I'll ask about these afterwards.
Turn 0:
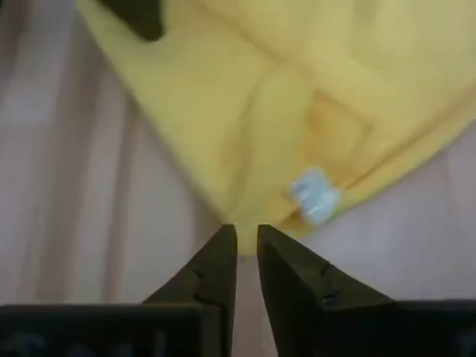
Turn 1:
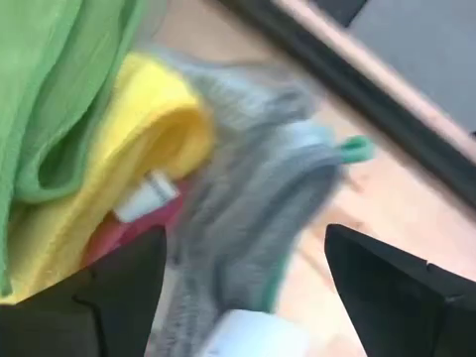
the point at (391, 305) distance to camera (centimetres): 7.5
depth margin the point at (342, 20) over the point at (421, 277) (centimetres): 19.5
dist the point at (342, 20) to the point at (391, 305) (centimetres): 25.0
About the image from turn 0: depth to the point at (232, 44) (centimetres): 19.5
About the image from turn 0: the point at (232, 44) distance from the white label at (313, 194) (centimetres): 10.3
